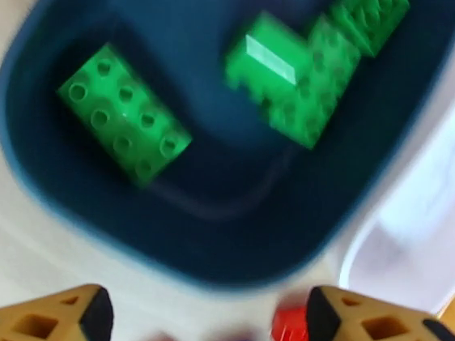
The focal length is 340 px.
### To set a cup down as far from the small green brick at (139, 134) as possible, which side of the image should it go on, left or right?
Right

### Would turning the camera left swing it toward or away from the small green brick at (139, 134)?
Toward

